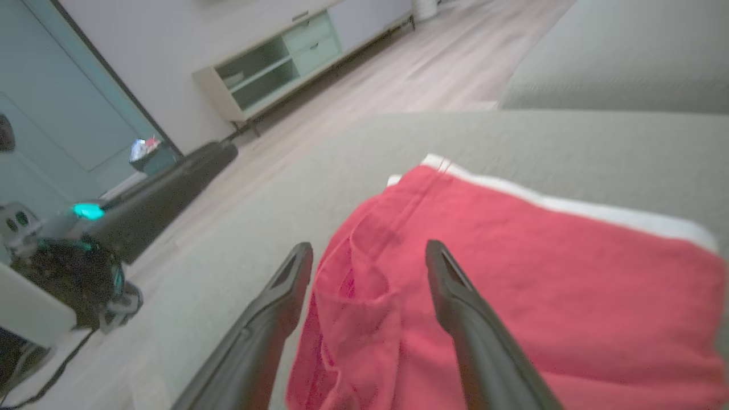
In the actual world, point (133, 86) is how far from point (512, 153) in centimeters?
Approximately 236 centimetres

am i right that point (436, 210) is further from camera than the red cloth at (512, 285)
Yes

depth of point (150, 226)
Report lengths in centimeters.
Approximately 15 centimetres

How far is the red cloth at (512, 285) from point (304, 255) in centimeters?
Approximately 9 centimetres

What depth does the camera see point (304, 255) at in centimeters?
Approximately 10 centimetres

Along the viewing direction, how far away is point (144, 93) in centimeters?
Approximately 179 centimetres

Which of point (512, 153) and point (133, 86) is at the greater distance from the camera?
Point (133, 86)

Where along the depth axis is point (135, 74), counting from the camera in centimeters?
Approximately 173 centimetres

